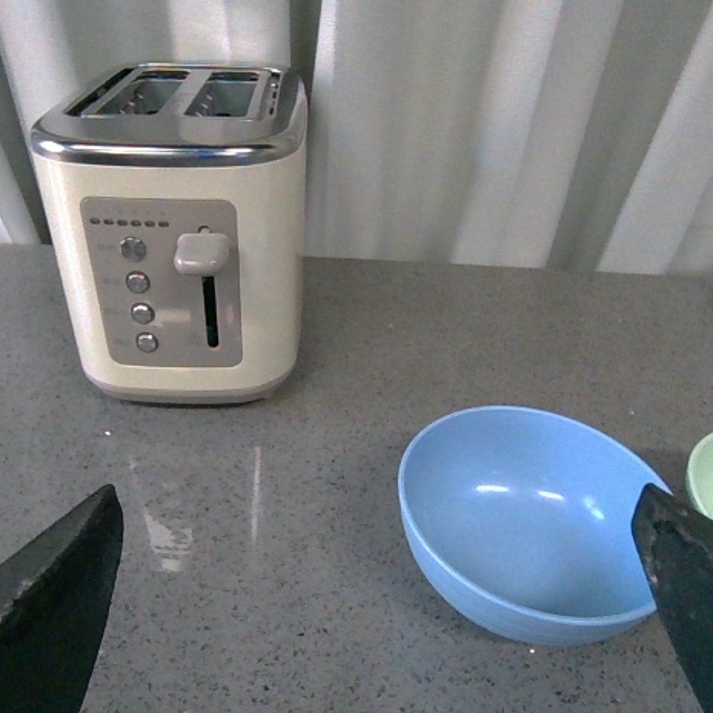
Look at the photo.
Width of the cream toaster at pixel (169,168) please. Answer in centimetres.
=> Just about 14.6 cm.
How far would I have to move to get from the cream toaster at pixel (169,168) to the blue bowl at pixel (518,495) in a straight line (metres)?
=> They're about 0.263 m apart.
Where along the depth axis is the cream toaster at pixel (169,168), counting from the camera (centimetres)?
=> The cream toaster at pixel (169,168) sits about 32.1 cm away.
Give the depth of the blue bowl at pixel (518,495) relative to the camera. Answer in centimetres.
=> The blue bowl at pixel (518,495) sits about 34.8 cm away.
